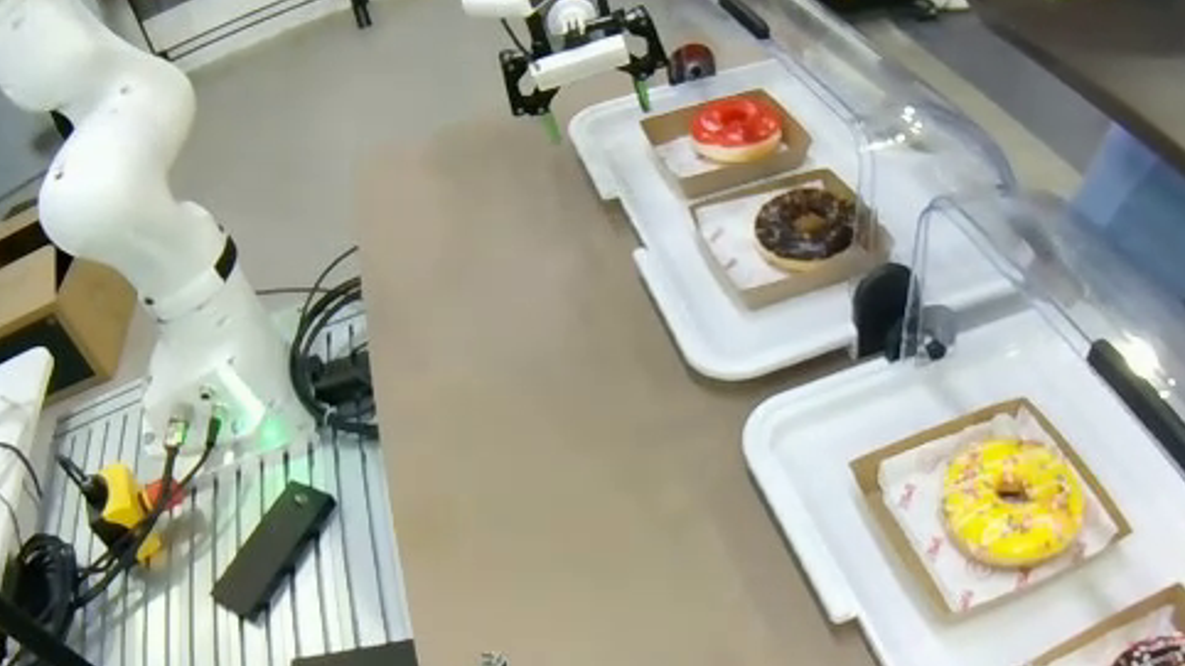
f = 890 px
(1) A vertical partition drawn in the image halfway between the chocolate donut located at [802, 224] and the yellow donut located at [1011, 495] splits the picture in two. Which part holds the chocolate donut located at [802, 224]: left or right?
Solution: Left.
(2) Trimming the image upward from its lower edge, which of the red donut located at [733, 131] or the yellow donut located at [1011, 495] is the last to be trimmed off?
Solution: The red donut.
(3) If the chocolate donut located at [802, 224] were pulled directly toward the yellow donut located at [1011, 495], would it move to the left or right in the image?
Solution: Right.
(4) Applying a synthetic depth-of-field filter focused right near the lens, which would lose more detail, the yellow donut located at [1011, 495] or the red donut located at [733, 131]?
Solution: The red donut.
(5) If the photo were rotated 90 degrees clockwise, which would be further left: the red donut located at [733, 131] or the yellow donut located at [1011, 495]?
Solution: The yellow donut.
